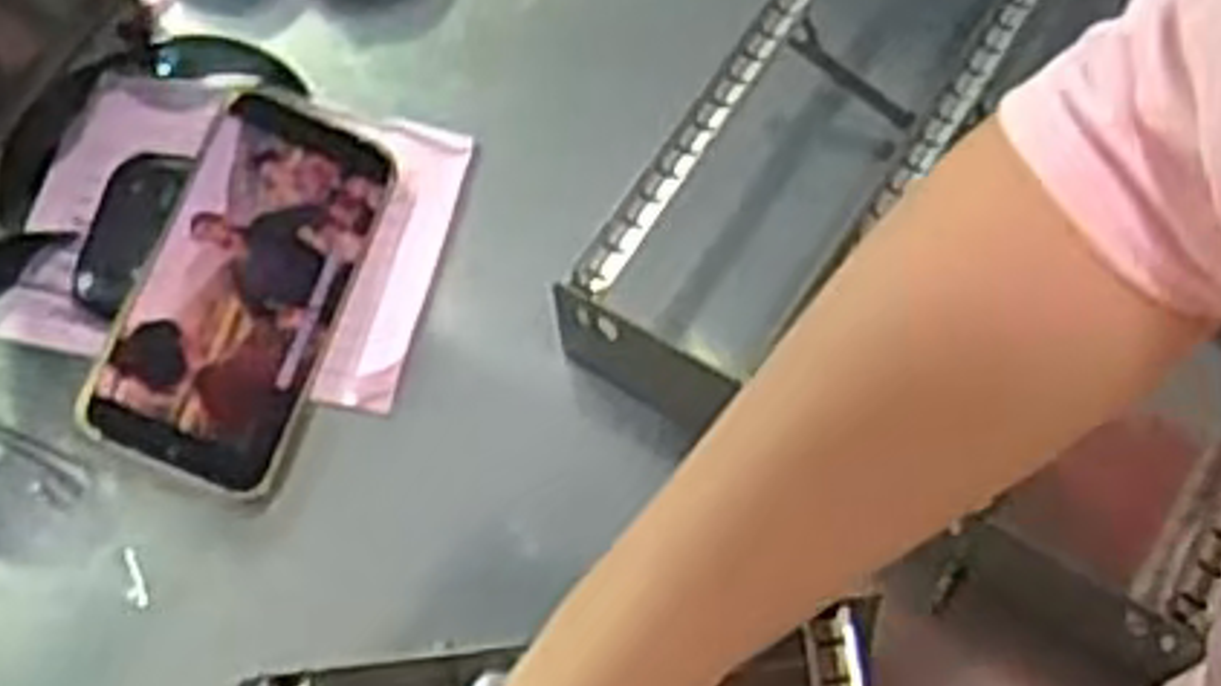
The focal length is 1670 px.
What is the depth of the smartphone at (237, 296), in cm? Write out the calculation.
Edges: (315, 112), (167, 469)
Real size parallel to the image plane ≈ 15.0 cm
Size in pixels = √((315 − 167)² + (469 − 112)²) = 386 px
Depth = focal length × real size ÷ size in pixels = 1670 × 15.0 ÷ 386 = 64.9 cm
